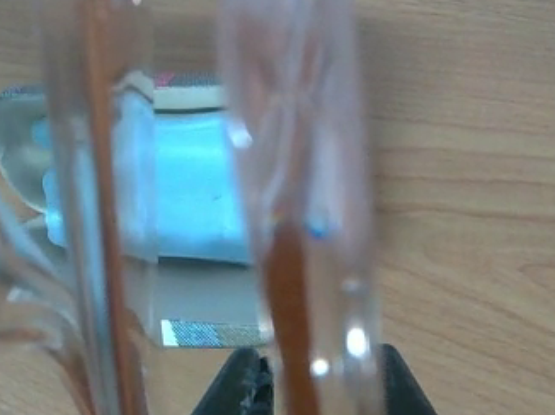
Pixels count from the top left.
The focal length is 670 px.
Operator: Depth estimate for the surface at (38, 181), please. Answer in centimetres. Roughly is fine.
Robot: The z-distance from the camera to the surface at (38, 181) is 29 cm.
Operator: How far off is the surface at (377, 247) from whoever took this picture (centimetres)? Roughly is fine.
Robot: The estimated depth of the surface at (377, 247) from the camera is 25 cm.
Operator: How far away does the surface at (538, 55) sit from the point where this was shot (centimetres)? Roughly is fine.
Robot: The estimated depth of the surface at (538, 55) from the camera is 24 cm.
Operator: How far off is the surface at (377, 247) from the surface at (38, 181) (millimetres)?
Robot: Measured point to point, the surface at (38, 181) and the surface at (377, 247) are 149 mm apart.
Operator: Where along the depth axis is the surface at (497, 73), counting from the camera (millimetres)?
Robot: Seen from the camera, the surface at (497, 73) lies at a depth of 248 mm.
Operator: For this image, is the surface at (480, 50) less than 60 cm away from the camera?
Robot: Yes
